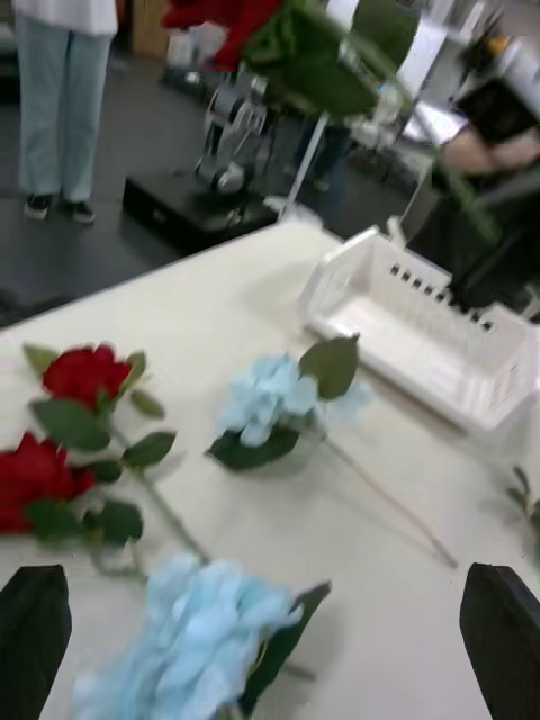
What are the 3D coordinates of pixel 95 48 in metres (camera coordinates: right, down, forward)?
(-0.684, -1.238, 1.730)

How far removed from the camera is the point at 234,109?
2092 mm

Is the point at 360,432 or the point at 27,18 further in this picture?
the point at 27,18

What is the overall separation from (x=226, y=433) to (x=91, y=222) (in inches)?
80.41

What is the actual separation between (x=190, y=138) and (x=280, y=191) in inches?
40.89

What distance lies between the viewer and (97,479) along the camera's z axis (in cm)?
39.7

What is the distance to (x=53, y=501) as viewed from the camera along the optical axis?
316mm

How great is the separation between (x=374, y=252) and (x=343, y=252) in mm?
150

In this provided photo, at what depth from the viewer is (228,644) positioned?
23.1 centimetres

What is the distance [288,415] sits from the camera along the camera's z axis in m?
0.48

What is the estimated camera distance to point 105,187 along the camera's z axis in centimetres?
246.4

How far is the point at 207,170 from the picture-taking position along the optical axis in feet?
7.77

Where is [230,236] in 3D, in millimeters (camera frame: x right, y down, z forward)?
(-193, -638, 2273)

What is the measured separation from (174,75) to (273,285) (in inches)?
182.60

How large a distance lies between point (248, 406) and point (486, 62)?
0.34 metres

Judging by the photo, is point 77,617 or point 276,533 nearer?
point 77,617

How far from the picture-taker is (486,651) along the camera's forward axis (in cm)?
9.3

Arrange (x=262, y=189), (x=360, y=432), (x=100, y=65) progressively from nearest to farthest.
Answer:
(x=360, y=432) → (x=100, y=65) → (x=262, y=189)

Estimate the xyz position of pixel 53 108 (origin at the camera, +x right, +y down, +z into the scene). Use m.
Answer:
(-0.882, -1.040, 1.799)

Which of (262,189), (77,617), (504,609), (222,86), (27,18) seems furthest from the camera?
(262,189)

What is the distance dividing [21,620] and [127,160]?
3177 millimetres

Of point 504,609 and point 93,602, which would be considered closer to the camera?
point 504,609

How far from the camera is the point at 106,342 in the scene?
541 millimetres
